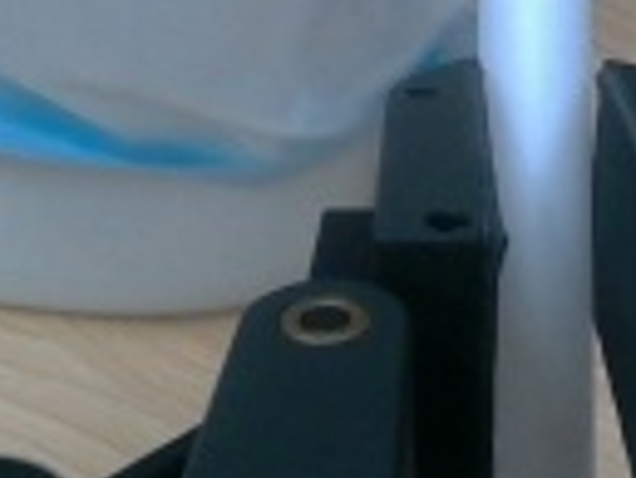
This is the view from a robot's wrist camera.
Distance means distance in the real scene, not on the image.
Going straight from pixel (510, 120) to pixel (125, 268) covers 0.208 meters.
The Euclidean distance from pixel (165, 243) to pixel (36, 179) measures 0.039 meters.
The camera depth at pixel (510, 120) is 0.095 meters.
